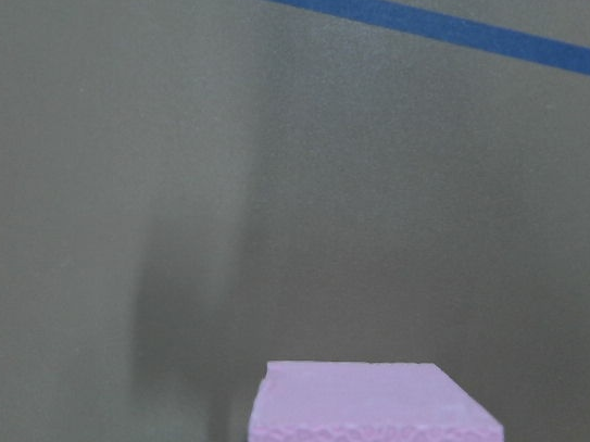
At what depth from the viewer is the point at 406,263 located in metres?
0.18

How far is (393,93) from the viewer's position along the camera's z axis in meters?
0.19

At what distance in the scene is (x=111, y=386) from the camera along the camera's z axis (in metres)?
0.18

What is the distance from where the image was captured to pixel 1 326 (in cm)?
18.2

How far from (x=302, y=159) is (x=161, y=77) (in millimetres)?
60

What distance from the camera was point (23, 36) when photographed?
0.612 feet

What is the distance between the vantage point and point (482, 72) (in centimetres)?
18.6

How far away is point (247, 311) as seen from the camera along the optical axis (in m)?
0.18

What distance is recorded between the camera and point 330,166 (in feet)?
0.60

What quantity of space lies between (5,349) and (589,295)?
21.3 cm

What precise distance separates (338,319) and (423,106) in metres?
0.09

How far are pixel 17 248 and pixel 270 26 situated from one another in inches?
4.83

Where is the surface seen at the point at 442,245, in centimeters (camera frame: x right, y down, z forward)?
(5.4, 0.9, 18.3)

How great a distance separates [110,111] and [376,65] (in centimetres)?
10.0

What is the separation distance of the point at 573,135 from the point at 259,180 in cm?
11.8

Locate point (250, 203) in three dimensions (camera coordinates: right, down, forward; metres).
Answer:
(-0.016, -0.006, 0.184)

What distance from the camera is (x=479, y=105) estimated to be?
0.18 meters

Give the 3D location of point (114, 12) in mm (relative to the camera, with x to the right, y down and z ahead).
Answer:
(-67, -77, 187)
